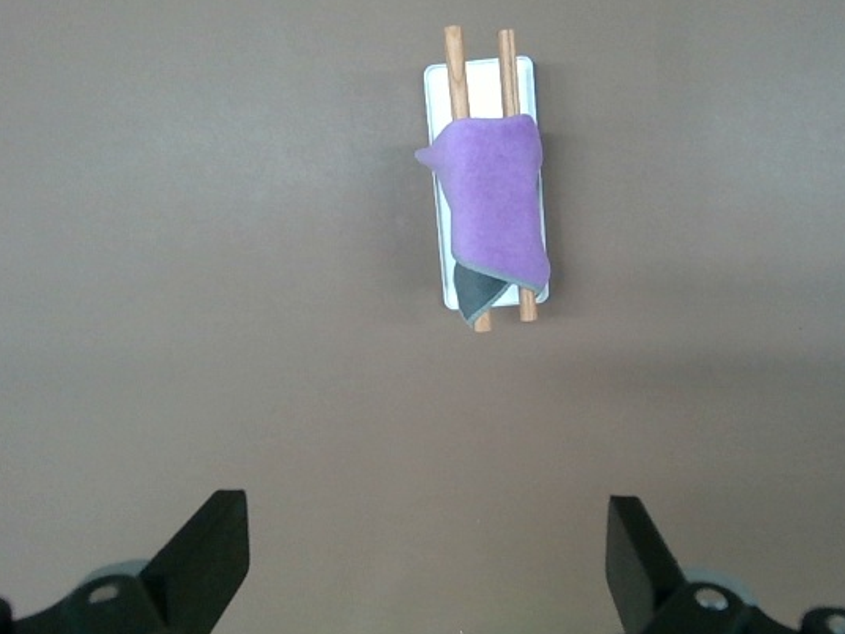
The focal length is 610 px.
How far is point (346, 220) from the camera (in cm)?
62.5
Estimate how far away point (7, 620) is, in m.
0.10
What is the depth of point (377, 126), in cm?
60.9
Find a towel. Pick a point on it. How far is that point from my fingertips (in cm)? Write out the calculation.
Where the fingertips would meet: at (430, 529), depth ≈ 16.4 cm
Towel: at (483, 161), depth ≈ 48.2 cm
Forward = object depth - fingertip depth = 48.2 - 16.4 = 31.8 cm
Right of the fingertips ≈ 2.2 cm
Down from the fingertips ≈ -17.0 cm
Distance = √(forward² + right² + down²) = √(31.8² + 2.2² + (-17.0)²) = 36.1 cm
